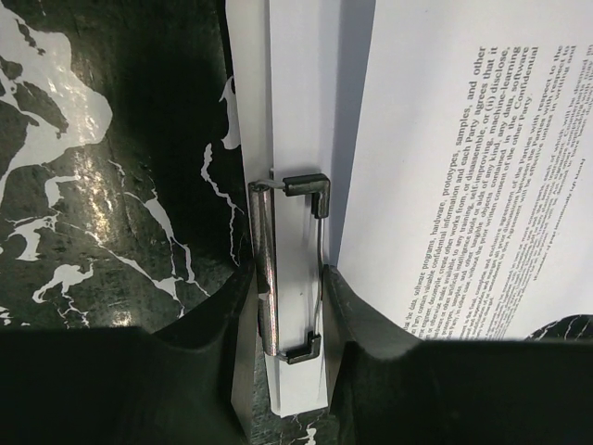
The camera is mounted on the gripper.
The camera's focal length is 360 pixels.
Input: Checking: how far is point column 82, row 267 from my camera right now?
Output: Approximately 12.7 cm.
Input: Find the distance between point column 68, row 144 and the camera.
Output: Approximately 10.6 cm.
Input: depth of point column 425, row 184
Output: Approximately 15.1 cm.
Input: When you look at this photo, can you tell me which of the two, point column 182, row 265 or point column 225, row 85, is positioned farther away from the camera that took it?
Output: Point column 182, row 265.
